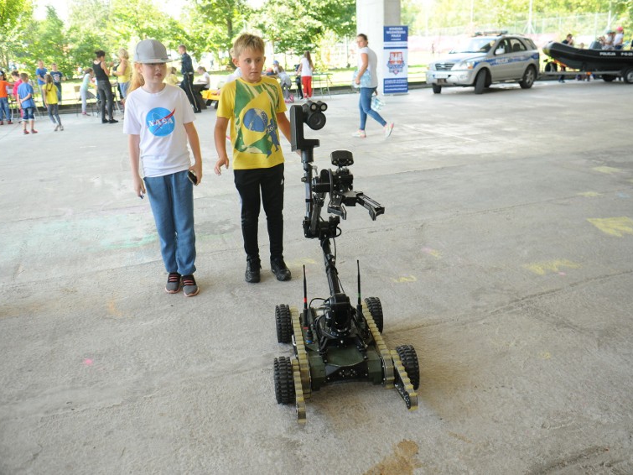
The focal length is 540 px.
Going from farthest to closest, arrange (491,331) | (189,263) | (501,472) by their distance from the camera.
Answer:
(189,263)
(491,331)
(501,472)

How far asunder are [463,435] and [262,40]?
287 cm

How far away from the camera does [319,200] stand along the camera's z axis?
106 inches

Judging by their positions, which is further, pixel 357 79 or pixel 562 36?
pixel 562 36

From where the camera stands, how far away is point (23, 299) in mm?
4278

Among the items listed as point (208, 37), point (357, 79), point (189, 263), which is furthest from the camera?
point (208, 37)

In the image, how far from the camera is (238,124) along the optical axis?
156 inches

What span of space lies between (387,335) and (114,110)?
18.9 meters

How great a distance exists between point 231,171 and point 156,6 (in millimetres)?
35016

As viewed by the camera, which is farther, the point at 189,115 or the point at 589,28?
the point at 589,28

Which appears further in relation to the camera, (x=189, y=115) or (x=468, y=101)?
(x=468, y=101)

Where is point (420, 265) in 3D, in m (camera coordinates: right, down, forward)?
(0.89, 0.24, 4.60)

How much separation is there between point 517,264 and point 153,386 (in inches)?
122

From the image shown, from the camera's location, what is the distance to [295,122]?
2.90 meters

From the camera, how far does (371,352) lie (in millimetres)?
2917

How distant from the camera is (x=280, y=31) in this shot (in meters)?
34.2

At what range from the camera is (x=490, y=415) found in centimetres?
269

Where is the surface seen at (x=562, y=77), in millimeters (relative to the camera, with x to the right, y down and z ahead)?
(10507, -6831, 22847)

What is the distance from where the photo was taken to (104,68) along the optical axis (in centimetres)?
1562

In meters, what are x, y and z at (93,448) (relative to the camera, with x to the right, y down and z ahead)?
(-1.07, 1.01, 2.60)

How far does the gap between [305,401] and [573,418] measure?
1.35 m

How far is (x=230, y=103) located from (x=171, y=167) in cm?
65

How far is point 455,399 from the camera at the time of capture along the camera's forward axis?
284 cm
